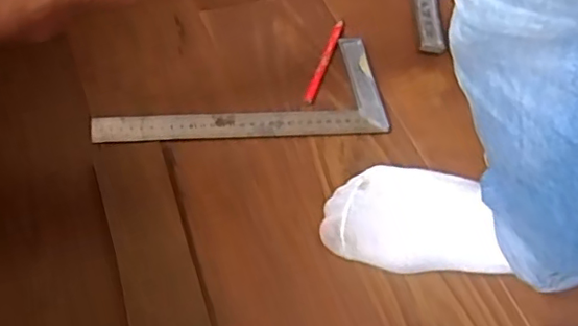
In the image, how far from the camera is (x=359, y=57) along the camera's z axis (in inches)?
26.43

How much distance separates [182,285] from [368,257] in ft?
0.538

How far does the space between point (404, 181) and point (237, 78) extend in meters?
0.200

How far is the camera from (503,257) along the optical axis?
0.557 meters

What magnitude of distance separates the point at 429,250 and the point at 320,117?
0.542 ft

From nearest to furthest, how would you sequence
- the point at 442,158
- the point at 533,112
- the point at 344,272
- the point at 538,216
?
1. the point at 533,112
2. the point at 538,216
3. the point at 344,272
4. the point at 442,158

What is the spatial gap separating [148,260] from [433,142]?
319 mm

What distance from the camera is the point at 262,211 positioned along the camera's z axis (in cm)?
56.2

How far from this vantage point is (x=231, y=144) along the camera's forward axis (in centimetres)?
58.8

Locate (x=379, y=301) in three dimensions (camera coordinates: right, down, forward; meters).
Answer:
(0.073, 0.117, 0.547)

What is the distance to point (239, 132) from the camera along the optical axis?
23.44 inches

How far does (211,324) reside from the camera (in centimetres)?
47.5

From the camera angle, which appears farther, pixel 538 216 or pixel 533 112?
pixel 538 216

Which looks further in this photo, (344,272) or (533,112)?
(344,272)

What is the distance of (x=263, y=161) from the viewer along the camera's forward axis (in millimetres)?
589

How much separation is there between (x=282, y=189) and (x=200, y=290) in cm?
13.4

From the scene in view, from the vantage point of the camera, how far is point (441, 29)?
2.369 feet

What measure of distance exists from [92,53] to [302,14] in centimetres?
24.6

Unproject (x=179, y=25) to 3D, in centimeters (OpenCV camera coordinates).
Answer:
(-12.0, -15.0, 63.8)

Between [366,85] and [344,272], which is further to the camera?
[366,85]

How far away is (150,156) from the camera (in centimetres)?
56.0

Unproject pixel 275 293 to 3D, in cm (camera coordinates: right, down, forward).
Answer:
(-1.4, 10.8, 51.6)

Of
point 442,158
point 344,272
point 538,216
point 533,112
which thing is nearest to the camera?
point 533,112
